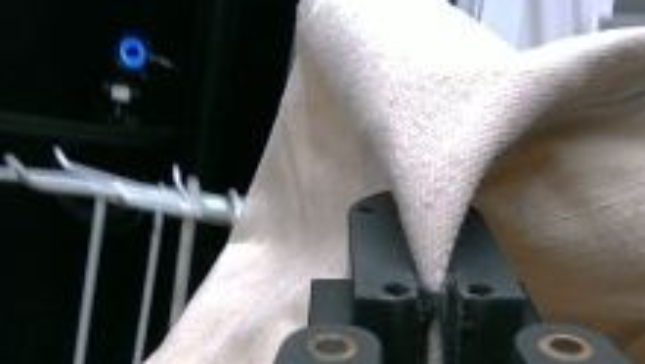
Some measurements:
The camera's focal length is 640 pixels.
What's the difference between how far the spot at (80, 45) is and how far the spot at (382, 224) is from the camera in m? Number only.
1.31
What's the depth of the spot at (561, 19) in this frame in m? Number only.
1.61
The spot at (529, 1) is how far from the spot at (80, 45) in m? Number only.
0.99
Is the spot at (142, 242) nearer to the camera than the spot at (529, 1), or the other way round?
spot at (529, 1)
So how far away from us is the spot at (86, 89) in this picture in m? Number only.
1.45
